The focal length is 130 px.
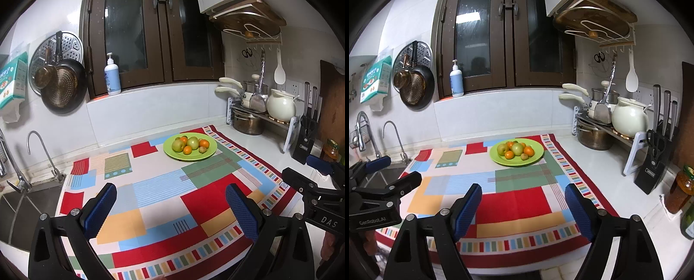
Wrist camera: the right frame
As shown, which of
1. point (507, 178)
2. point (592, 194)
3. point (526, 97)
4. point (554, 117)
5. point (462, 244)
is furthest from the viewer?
point (554, 117)

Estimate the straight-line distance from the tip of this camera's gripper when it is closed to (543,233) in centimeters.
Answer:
19.2

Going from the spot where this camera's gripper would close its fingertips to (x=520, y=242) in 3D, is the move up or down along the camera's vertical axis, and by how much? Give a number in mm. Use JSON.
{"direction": "down", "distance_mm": 160}

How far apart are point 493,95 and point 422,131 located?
17.05 inches

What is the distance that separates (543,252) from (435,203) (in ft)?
1.053

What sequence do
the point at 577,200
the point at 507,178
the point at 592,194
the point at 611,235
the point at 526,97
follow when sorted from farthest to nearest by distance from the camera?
the point at 526,97, the point at 507,178, the point at 592,194, the point at 577,200, the point at 611,235

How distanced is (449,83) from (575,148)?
0.699 meters

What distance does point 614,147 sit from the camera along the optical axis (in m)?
0.568

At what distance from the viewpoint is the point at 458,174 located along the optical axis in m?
0.434

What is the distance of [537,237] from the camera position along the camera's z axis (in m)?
0.235

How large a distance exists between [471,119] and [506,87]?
0.776ft

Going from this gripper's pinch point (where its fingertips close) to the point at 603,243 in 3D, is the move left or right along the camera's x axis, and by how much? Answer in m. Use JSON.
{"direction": "right", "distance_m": 0.040}

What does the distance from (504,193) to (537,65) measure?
2.047 feet

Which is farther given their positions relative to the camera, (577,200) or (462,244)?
(462,244)

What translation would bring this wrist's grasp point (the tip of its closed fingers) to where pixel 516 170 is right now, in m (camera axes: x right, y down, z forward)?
(-0.028, 0.039, 0.325)

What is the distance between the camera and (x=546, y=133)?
2.246 ft

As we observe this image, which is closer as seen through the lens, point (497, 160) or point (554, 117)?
point (497, 160)

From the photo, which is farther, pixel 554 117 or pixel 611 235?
pixel 554 117

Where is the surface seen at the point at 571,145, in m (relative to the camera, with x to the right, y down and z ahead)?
(0.226, -0.011, 0.606)

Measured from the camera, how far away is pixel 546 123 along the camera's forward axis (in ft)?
2.242

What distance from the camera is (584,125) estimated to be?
21.75 inches

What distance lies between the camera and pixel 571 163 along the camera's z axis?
476 millimetres

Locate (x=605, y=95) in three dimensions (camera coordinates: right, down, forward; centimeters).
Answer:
(34.2, -22.2, 44.9)

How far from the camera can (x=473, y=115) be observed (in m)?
0.590

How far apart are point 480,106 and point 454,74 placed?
0.207 metres

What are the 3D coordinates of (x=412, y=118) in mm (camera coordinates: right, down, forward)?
(-593, -161, 508)

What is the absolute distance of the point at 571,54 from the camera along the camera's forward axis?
0.585 m
